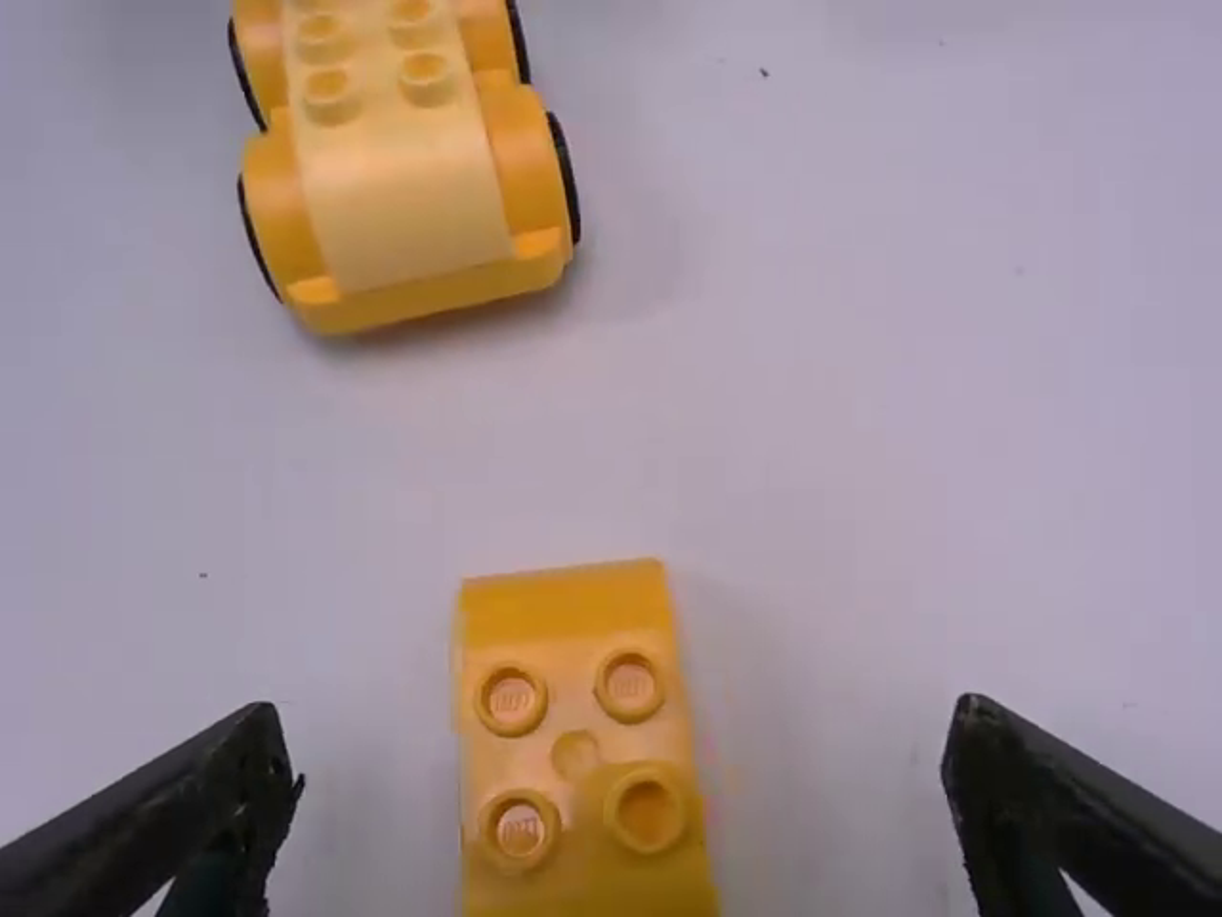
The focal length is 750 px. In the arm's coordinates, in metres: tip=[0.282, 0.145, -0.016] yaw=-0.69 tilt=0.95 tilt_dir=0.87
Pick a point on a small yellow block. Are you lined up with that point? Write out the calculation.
Small yellow block: pixel (579, 738)
Going straight down, the gripper lands at: (618, 742)
Error right in the image ≈ -0.004 m
Error up in the image ≈ 0.000 m
Image right, in the arm's axes = (cos(yaw), sin(yaw)) = (cos(-0.69), sin(-0.69)) = (0.771, -0.637)
Image up, in the arm's axes = (-sin(yaw), cos(yaw)) = (0.637, 0.771)
Move = error right × image right + error up × image up = -0.004 × (0.771, -0.637) + 0.000 × (0.637, 0.771) = (-0.003, 0.003) m
New position = tip + move = (0.282, 0.145) + (-0.003, 0.003) = (0.279, 0.148) m
Distance to move = √((-0.003)² + 0.003²) = 0.004 m
Lined up (within 0.02 m)? 0.004 < 0.02, so yes
